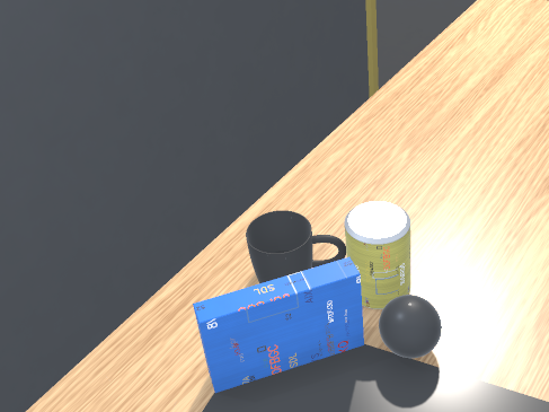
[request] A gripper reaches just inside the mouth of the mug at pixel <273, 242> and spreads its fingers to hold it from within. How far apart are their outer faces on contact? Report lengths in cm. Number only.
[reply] 7.8
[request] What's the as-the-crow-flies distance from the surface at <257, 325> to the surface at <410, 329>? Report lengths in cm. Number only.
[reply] 15.9
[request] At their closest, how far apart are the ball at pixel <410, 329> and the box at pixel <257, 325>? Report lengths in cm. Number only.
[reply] 1.7
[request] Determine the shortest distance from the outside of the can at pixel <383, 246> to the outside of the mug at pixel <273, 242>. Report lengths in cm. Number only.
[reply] 0.8
